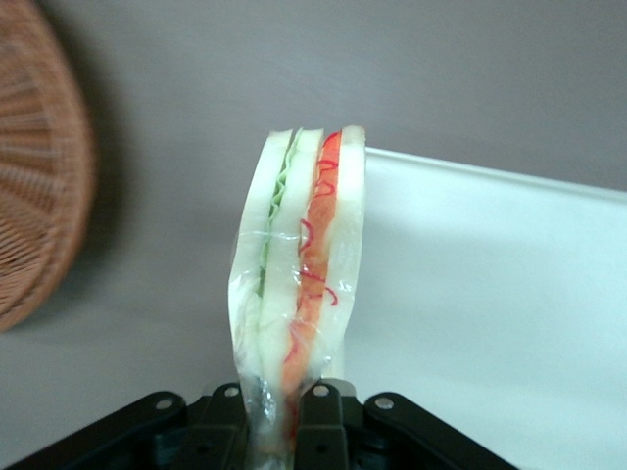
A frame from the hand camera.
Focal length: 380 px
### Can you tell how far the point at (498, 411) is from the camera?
~32.3 cm

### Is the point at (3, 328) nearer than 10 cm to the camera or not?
No

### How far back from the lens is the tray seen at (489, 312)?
~30.4 cm

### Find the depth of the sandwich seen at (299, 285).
~13.8 cm

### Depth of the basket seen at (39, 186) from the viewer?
~28.8 cm

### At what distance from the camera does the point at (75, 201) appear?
~24.3 cm

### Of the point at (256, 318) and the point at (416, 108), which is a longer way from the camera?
The point at (416, 108)

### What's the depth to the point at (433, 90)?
~27.2 cm

